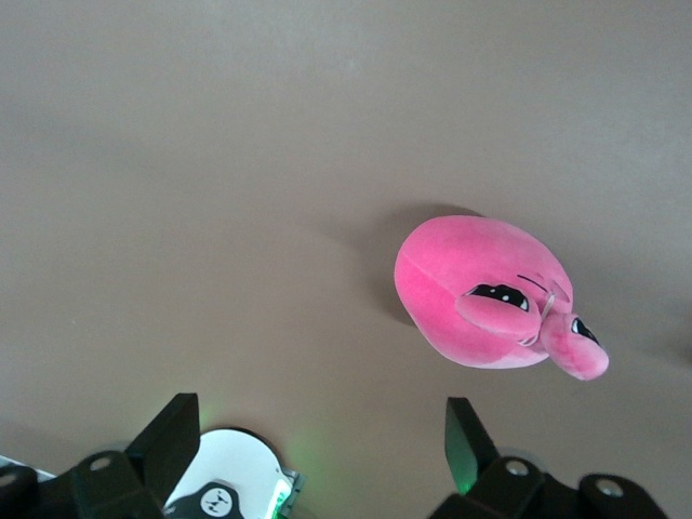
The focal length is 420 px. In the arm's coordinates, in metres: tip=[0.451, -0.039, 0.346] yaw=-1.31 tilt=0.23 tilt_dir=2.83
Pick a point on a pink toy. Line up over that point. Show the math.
Pink toy: at (483, 291)
Where the gripper would land: (375, 238)
Offset right in the picture ≈ 0.094 m
Offset up in the picture ≈ -0.008 m
Picture right, in the arm's axes = (cos(yaw), sin(yaw)) = (cos(-1.31), sin(-1.31)) = (0.258, -0.966)
Picture up, in the arm's axes = (-sin(yaw), cos(yaw)) = (0.966, 0.258)
Move = offset right · picture right + offset up · picture up = 0.094 · (0.258, -0.966) + (-0.008) · (0.966, 0.258) = (0.017, -0.093) m
Goal = tip + move = (0.451, -0.039) + (0.017, -0.093) = (0.468, -0.132) m
Length of the move = √(0.017² + (-0.093)²) = 0.095 m
Lined up before the move (within 0.02 m)? 0.095 ≥ 0.02, so no
